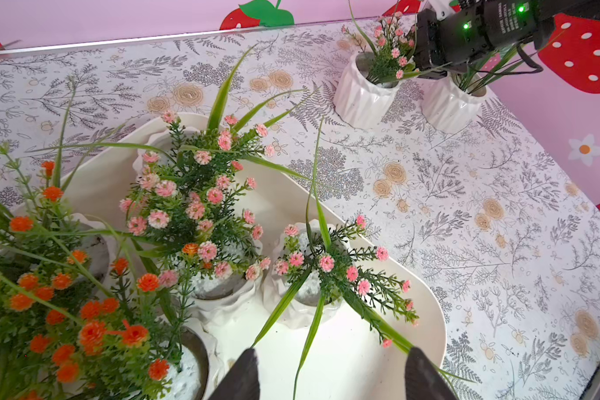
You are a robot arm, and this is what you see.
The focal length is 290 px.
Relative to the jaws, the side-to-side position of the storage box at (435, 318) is ninety-nine millimetres to the right.
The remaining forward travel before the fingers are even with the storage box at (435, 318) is one hundred forty-seven millimetres.
